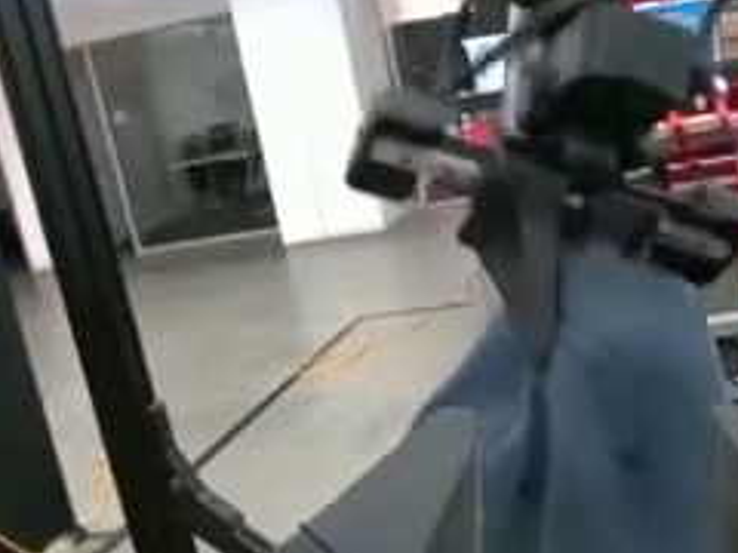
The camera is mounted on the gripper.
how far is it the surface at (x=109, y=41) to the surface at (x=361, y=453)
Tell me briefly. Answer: Roughly 3.65 m in a straight line.
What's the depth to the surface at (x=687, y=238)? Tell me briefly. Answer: Roughly 0.44 m.
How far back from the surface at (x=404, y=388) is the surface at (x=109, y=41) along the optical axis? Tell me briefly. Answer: About 2.01 m.
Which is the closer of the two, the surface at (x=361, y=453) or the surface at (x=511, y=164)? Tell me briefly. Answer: That's the surface at (x=511, y=164).
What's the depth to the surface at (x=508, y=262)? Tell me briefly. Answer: Around 0.42 m.
